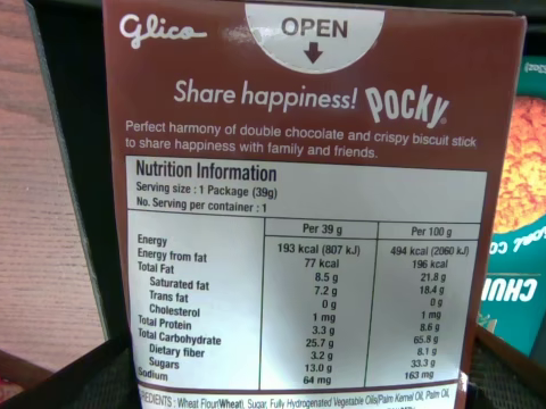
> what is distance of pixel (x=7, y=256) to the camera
21.6 cm
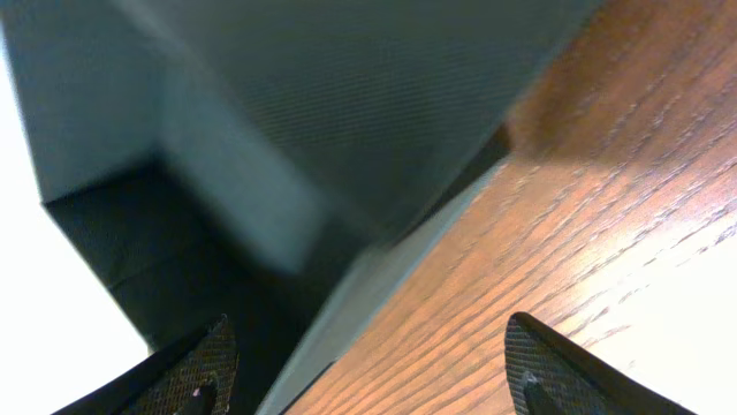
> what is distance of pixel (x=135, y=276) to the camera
23.1 cm
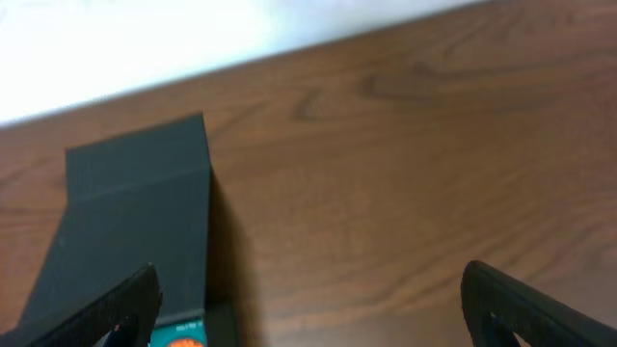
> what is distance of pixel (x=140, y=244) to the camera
34.9 cm
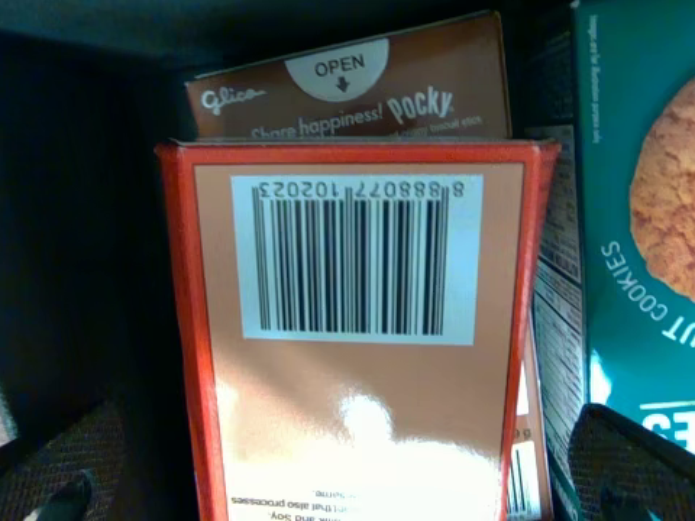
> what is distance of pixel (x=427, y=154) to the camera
7.6 cm
